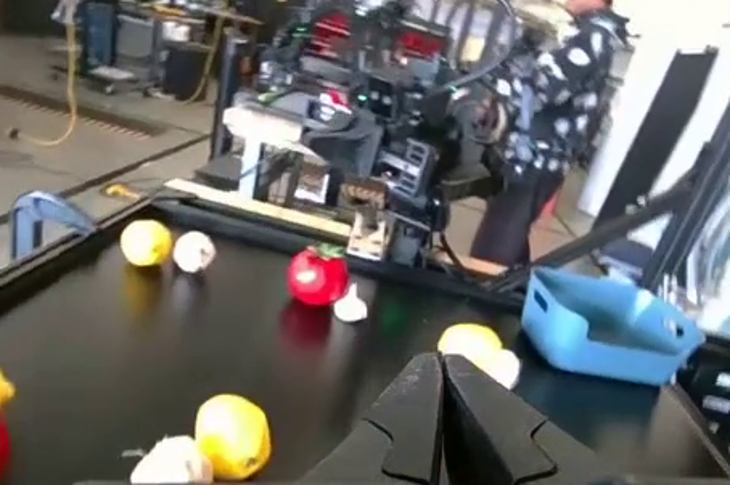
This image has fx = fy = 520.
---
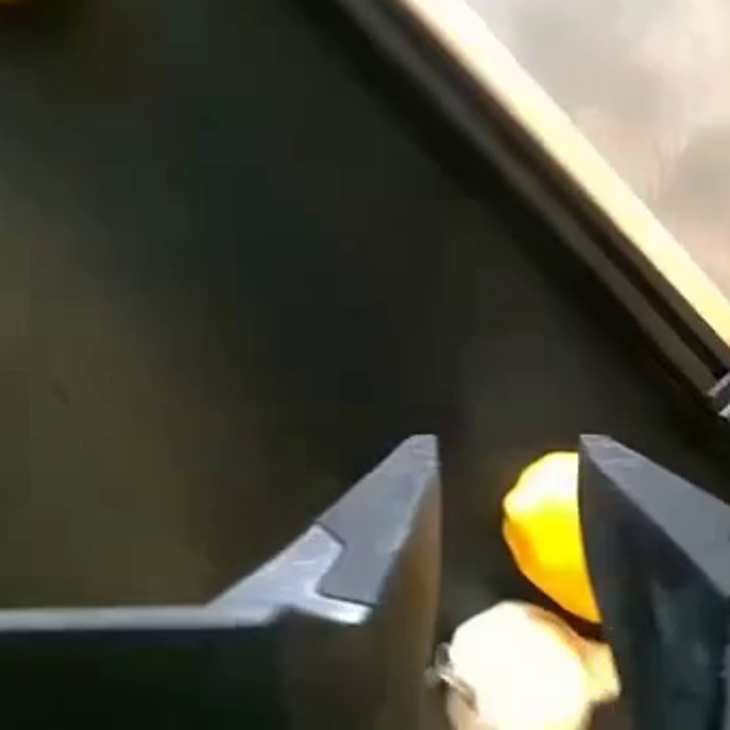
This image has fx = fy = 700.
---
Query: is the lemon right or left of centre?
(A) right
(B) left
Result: A
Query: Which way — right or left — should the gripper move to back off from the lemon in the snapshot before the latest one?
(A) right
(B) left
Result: A
